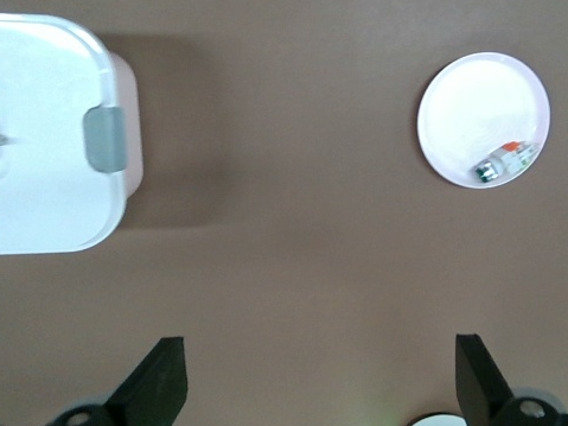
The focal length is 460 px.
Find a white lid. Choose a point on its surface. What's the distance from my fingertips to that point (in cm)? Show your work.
Where the fingertips would meet: at (321, 344), depth ≈ 16.4 cm
White lid: at (44, 103), depth ≈ 45.4 cm
Forward = object depth - fingertip depth = 45.4 - 16.4 = 29.0 cm
Right of the fingertips ≈ -29.6 cm
Down from the fingertips ≈ -13.3 cm
Distance = √(forward² + right² + down²) = √(29.0² + (-29.6)² + (-13.3)²) = 43.5 cm
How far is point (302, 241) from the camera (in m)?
0.658
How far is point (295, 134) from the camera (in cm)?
62.9
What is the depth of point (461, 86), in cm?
62.7
